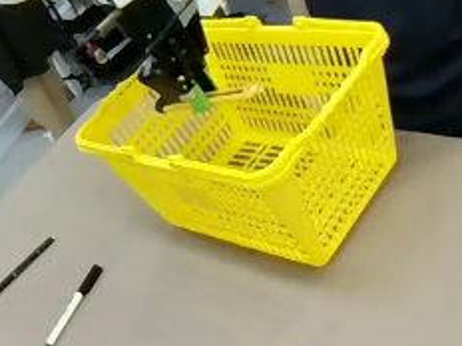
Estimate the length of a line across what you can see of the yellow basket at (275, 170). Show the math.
Physical size ≈ 27.7 cm
Edges: (213, 236), (269, 27)
Apparent size = √((269 - 213)² + (236 - 27)²) = 216 px
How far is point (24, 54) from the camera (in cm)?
243.4
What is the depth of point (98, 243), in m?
1.038
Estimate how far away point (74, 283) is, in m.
0.998
